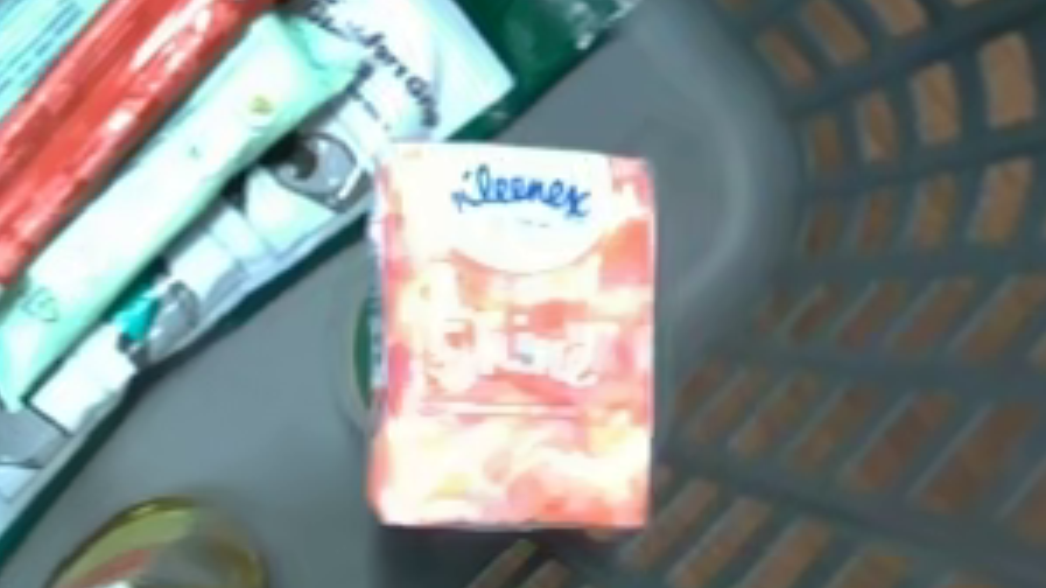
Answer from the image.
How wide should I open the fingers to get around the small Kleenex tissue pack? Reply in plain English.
The width across the small Kleenex tissue pack works out to 5.3 centimetres.
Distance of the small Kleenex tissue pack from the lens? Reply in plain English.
The camera sees the small Kleenex tissue pack at a depth of 21.4 centimetres.
